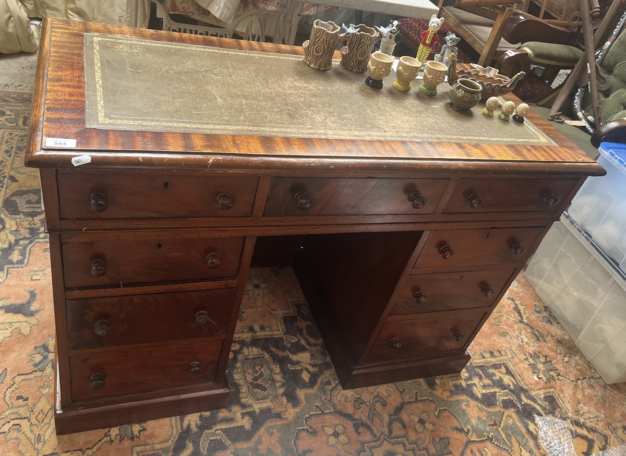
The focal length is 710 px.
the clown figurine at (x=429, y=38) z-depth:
1.8 m
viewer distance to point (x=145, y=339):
1.5 m
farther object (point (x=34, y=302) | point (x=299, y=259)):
point (x=299, y=259)
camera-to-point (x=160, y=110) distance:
1.3 m
